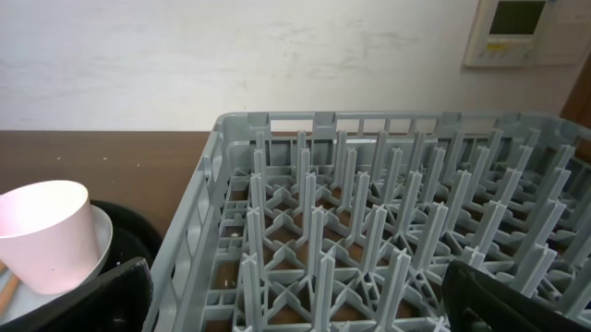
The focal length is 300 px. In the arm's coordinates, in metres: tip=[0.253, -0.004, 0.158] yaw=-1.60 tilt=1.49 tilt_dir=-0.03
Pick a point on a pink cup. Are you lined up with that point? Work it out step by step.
Pink cup: pixel (46, 231)
Where the gripper would land if lowered straight down: below the picture
Gap right in the picture: about -0.193 m
Gap up in the picture: about 0.110 m
Picture right, in the arm's axes = (cos(yaw), sin(yaw)) = (cos(-1.60), sin(-1.60)) = (-0.029, -1.000)
Picture up, in the arm's axes = (-sin(yaw), cos(yaw)) = (1.000, -0.029)
Move = gap right * picture right + gap up * picture up = -0.193 * (-0.029, -1.000) + 0.110 * (1.000, -0.029) = (0.116, 0.190) m
New position = tip + move = (0.253, -0.004) + (0.116, 0.190) = (0.369, 0.186) m
Length of the move = sqrt(0.116^2 + 0.190^2) = 0.223 m
Lined up (within 0.02 m)? 0.223 >= 0.02, so no
